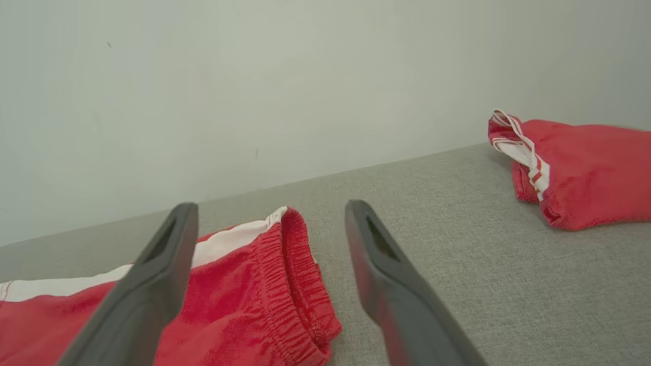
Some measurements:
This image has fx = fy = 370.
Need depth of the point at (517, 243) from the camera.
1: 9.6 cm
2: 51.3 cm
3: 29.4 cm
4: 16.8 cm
3

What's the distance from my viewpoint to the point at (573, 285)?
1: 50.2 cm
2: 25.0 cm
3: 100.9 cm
2

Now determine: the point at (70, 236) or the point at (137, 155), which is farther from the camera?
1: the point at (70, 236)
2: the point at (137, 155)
2

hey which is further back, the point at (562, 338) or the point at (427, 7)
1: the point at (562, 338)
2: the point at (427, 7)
2

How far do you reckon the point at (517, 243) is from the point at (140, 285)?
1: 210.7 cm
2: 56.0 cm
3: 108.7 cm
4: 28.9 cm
4

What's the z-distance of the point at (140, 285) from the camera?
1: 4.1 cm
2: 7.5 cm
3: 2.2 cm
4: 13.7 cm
2

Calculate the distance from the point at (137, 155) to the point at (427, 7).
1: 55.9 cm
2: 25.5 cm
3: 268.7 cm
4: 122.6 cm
1

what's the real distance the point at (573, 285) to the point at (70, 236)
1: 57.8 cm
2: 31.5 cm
1

